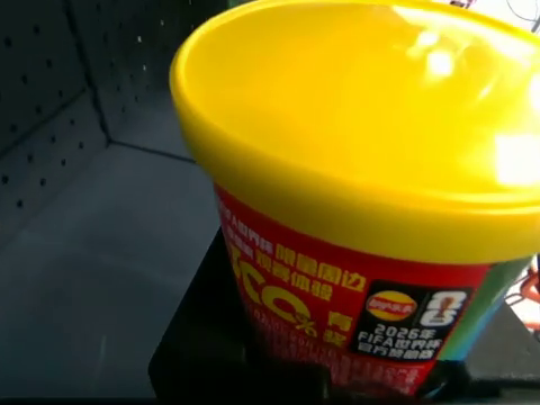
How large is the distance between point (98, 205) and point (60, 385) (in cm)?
14.3

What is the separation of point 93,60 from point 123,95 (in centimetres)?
4.9

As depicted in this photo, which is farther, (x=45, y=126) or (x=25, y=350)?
(x=45, y=126)

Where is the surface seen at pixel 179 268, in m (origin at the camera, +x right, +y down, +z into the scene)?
(-0.061, 0.045, 0.255)

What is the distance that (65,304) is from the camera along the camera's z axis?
0.24 m

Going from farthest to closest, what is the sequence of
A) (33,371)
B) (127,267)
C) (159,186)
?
1. (159,186)
2. (127,267)
3. (33,371)

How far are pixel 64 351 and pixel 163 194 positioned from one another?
135 millimetres

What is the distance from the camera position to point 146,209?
0.30m

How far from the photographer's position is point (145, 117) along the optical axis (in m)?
0.39

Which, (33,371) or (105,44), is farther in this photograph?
(105,44)

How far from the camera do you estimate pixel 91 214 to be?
29.7cm

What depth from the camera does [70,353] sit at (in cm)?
21.3

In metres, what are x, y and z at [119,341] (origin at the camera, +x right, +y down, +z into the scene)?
(-0.087, 0.081, 0.219)

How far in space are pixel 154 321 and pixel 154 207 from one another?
99 millimetres

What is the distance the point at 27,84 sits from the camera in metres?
0.27

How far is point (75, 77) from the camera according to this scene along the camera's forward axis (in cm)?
30.9

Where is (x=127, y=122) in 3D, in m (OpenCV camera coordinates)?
(-0.142, -0.081, 0.379)

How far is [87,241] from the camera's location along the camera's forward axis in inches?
10.90

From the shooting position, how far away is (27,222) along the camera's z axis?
29.1 centimetres

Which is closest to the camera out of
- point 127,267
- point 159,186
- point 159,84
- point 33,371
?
point 33,371

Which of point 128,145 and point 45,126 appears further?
point 128,145

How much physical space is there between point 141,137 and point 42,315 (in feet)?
0.61

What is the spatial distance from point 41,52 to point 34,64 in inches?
0.44
